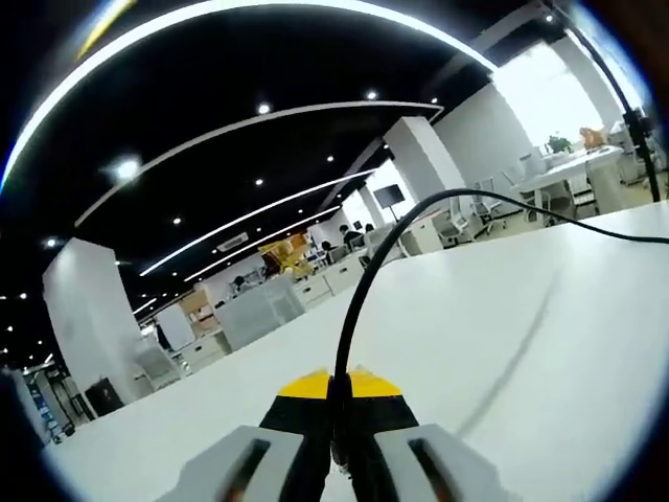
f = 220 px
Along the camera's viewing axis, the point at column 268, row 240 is 516 centimetres out.
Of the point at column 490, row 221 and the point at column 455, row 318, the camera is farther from the point at column 490, row 221.
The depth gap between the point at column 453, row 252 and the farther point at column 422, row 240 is 198 centimetres.
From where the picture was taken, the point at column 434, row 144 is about 326 centimetres away.
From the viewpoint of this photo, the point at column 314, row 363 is 32 centimetres away.
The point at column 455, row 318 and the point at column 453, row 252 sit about 33 centimetres from each other.
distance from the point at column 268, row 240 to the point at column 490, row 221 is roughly 496 centimetres
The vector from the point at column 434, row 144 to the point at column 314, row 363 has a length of 415 centimetres.
